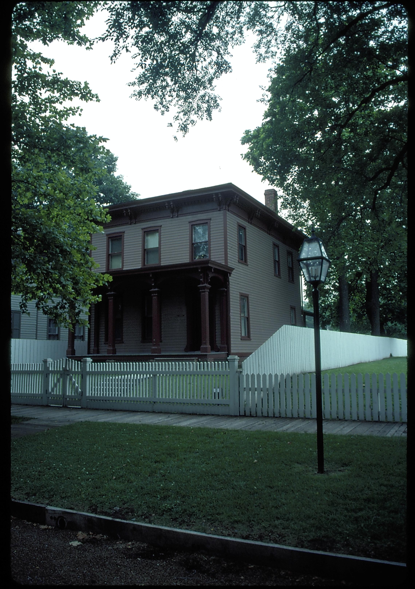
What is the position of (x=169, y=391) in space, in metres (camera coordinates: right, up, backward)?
(-0.99, -2.57, -11.76)

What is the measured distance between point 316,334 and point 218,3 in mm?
5183

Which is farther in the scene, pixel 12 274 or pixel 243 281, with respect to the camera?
pixel 243 281

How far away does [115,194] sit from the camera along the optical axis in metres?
47.1

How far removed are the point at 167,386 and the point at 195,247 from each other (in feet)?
37.5

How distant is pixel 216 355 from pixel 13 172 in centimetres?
1172

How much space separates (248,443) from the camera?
749 centimetres

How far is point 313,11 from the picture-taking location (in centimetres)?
714

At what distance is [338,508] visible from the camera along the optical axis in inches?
179

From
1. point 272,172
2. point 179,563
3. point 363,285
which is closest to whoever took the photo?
point 179,563

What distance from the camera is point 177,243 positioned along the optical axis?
22.5 meters

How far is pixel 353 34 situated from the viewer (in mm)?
7754

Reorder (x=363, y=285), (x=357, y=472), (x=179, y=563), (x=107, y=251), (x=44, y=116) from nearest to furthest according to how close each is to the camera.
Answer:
(x=179, y=563) < (x=357, y=472) < (x=44, y=116) < (x=107, y=251) < (x=363, y=285)

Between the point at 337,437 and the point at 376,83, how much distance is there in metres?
7.41

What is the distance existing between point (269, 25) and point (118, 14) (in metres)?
2.81

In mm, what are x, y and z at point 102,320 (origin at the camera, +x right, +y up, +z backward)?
(-5899, -1443, -24906)

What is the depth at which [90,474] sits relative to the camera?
20.0ft

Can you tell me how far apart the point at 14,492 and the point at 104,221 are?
354 inches

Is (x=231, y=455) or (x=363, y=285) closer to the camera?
(x=231, y=455)

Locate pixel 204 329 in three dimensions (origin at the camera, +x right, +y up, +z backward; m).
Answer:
(-0.12, -1.55, -19.52)

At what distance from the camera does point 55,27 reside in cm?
985

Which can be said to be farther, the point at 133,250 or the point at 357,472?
the point at 133,250

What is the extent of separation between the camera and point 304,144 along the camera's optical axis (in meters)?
11.5
